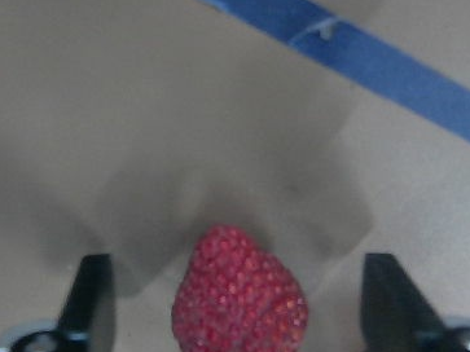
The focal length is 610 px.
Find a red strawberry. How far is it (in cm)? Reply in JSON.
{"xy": [240, 308], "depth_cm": 13.1}
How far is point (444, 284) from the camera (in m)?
0.158
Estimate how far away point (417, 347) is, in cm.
11.5
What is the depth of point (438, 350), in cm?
11.0
